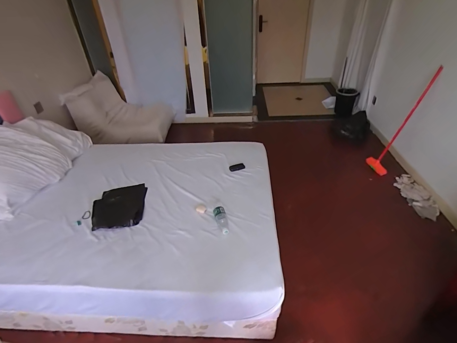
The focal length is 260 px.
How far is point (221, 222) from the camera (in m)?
1.36
